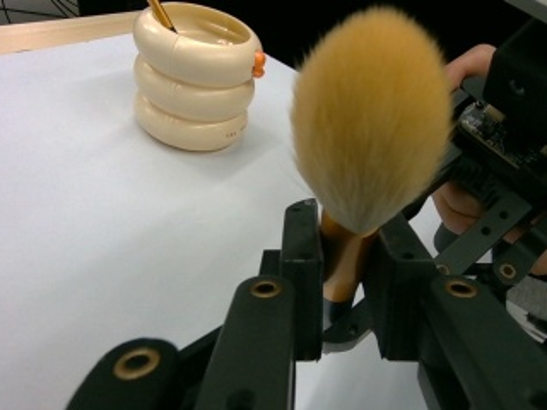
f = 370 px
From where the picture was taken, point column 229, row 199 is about 315 millimetres away.
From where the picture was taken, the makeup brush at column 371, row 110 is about 58 millimetres away.
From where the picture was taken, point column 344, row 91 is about 59 millimetres away.
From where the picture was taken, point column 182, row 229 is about 281 millimetres away.
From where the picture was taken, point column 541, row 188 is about 125 millimetres away.
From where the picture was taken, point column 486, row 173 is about 142 millimetres away.
